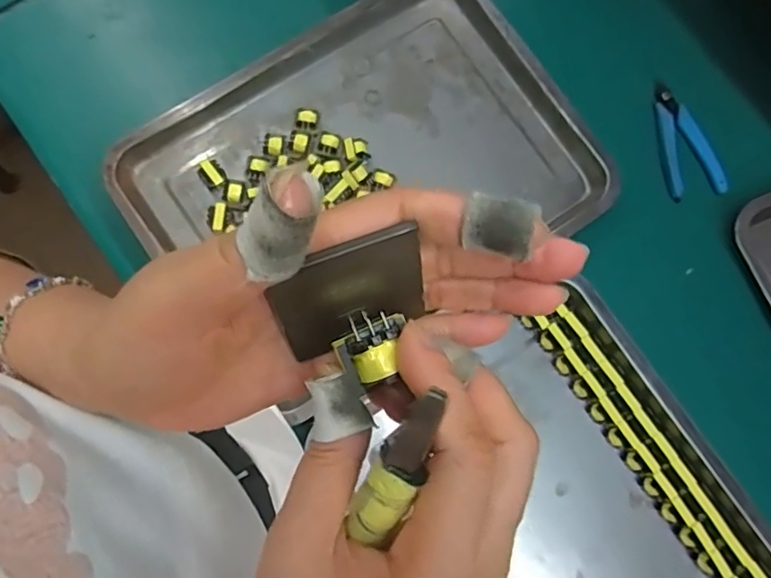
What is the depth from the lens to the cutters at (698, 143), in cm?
54.8
